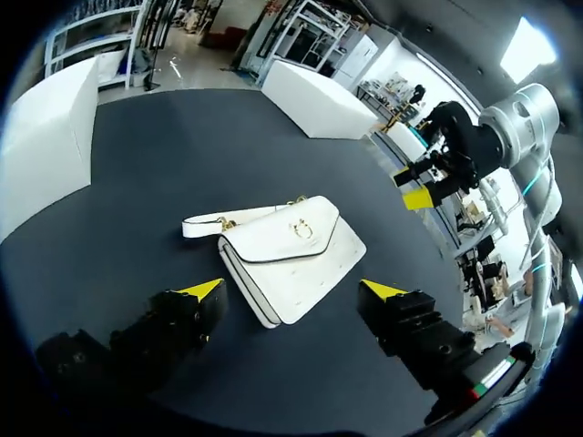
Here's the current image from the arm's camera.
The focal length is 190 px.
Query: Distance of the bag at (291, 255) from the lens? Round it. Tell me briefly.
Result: 24 centimetres, roughly.
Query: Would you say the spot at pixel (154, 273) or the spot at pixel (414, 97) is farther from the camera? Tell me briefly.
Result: Farther: the spot at pixel (414, 97)
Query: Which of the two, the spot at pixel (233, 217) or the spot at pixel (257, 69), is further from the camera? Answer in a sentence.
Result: I'd go with the spot at pixel (257, 69).
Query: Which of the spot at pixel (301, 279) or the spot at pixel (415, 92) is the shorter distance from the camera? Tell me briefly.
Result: The spot at pixel (301, 279), by the look of it.
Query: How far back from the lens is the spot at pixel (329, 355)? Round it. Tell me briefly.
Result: 24 centimetres from the camera.
